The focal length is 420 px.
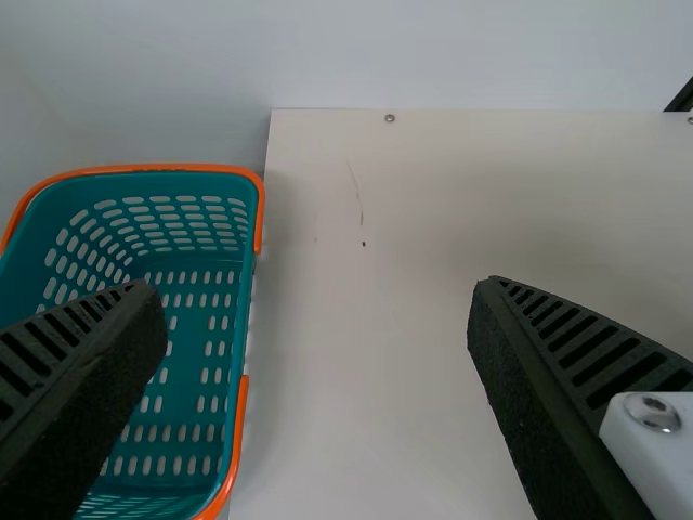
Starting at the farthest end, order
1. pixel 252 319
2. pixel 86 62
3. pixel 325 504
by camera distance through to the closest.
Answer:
pixel 86 62 > pixel 252 319 > pixel 325 504

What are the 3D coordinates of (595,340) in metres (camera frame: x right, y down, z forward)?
(0.050, 0.018, 0.085)

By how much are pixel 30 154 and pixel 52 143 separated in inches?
1.58

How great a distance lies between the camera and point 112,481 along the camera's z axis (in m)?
0.441

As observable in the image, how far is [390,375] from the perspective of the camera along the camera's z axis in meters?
0.431

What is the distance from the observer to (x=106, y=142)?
67.2cm

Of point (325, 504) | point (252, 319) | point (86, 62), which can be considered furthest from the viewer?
point (86, 62)

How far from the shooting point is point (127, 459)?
454 millimetres

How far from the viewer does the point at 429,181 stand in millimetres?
546

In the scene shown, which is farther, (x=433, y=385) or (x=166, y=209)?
(x=166, y=209)

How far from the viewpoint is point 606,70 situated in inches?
21.73

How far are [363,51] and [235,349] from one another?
39.3 centimetres

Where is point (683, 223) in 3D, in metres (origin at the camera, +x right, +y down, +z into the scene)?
(0.420, -0.037, 0.521)

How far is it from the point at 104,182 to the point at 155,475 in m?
0.326

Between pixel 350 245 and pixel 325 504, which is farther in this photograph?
pixel 350 245

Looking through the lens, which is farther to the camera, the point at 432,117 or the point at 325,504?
the point at 432,117

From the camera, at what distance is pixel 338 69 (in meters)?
0.553

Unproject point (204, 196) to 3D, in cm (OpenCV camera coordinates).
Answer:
(-17.2, -6.8, 50.9)

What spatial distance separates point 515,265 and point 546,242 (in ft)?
0.175

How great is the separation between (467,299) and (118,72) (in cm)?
53.5

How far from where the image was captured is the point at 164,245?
57.8 cm

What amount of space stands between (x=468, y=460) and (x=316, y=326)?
0.646ft

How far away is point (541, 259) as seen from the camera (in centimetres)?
49.5
